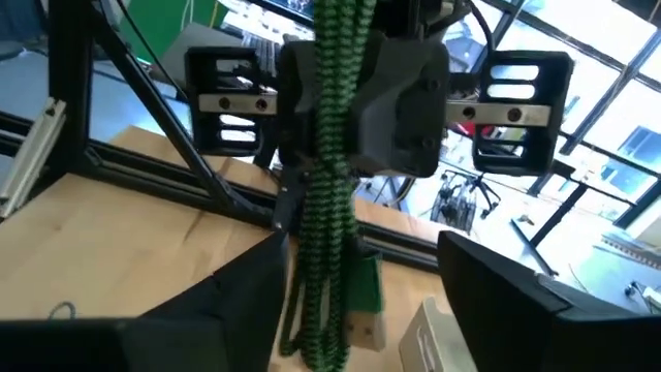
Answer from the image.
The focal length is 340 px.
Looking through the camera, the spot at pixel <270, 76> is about 18.0 cm away.
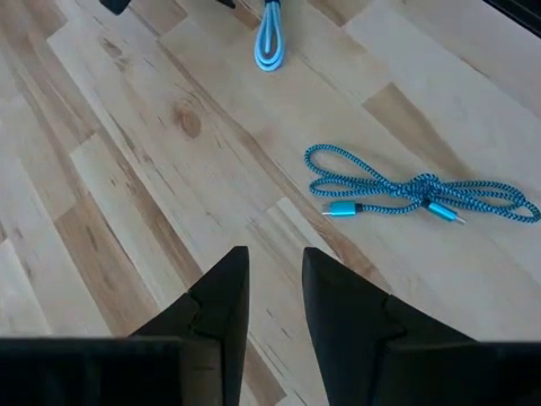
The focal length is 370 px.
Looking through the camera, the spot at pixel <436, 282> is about 25.6 cm away.
